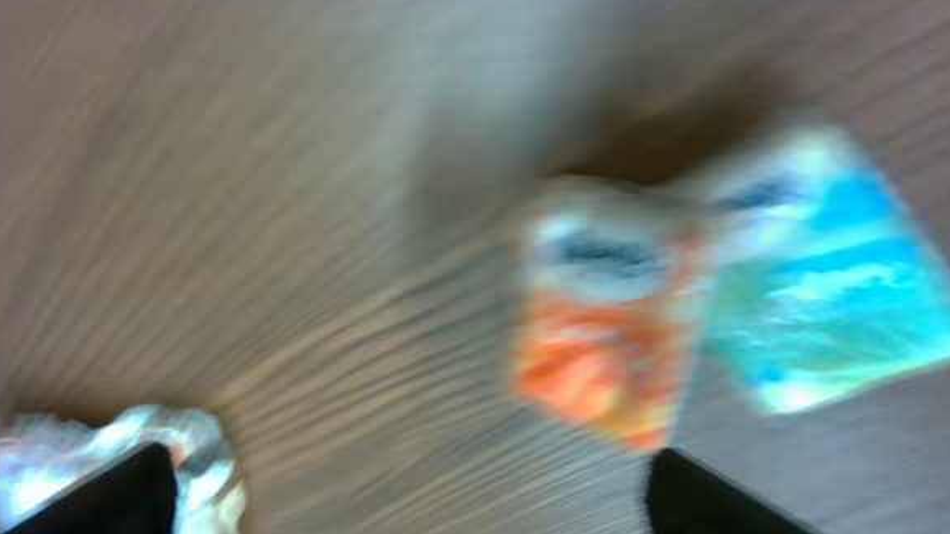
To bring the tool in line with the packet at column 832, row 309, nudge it right.
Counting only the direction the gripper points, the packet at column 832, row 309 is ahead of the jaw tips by 5.3 cm.
